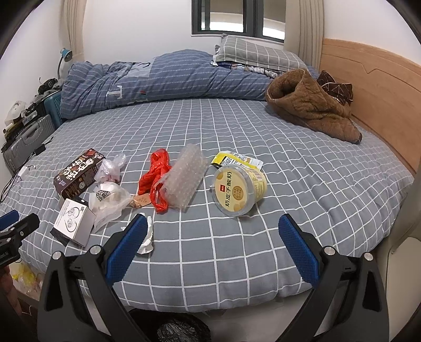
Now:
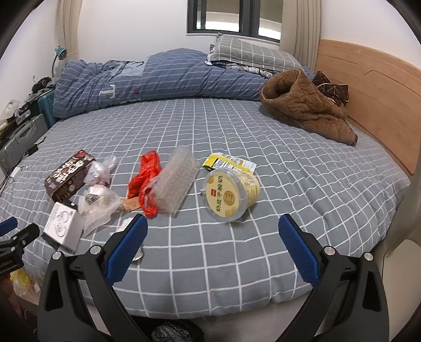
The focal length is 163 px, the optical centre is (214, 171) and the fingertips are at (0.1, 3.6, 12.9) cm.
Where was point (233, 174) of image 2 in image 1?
[241, 170]
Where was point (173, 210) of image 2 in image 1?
[183, 205]
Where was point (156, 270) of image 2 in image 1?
[166, 263]
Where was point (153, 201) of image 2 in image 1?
[164, 196]
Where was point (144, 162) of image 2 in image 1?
[154, 159]
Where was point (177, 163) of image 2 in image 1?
[187, 160]
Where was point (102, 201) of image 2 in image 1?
[113, 198]
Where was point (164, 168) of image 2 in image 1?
[174, 165]
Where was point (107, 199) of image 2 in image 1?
[117, 196]
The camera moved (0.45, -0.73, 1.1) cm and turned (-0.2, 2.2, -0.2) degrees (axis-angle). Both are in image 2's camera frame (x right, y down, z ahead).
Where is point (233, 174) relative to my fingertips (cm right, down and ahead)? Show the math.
Match in image 1: (241, 170)
Lens distortion: small
Corrected for the turn = (241, 170) rotated by (0.2, -2.2, 0.2) degrees = (235, 170)
Shift in y = 170 − 174 = -4 px, too small to triangulate
Depth ≈ 24.2 cm
Right of the camera = (x − centre x) × depth / focal length = (233 − 214) × 24.2 / 163 = 2.8 cm
Down from the camera = (y − centre y) × depth / focal length = (174 − 171) × 24.2 / 163 = 0.4 cm
From the fingertips = (right, down, depth) − fingertips = (2.8, 0.4, 24.2) − (0.1, 3.6, 12.9) = (2.7, -3.2, 11.3) cm
Is that point where the fingertips would close? no
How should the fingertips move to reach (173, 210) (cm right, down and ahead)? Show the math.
Match in image 1: (183, 205)
Lens distortion: small
Corrected for the turn = (183, 205) rotated by (0.2, -2.2, 0.2) degrees = (176, 205)
Shift in y = 205 − 210 = -5 px, too small to triangulate
Depth ≈ 26.8 cm
Right of the camera ≈ -7.0 cm
Down from the camera ≈ 6.7 cm
From the fingertips = (right, down, depth) − fingertips = (-7.0, 6.7, 26.8) − (0.1, 3.6, 12.9) = (-7.1, 3.1, 13.9) cm
Is that point where the fingertips would close? no
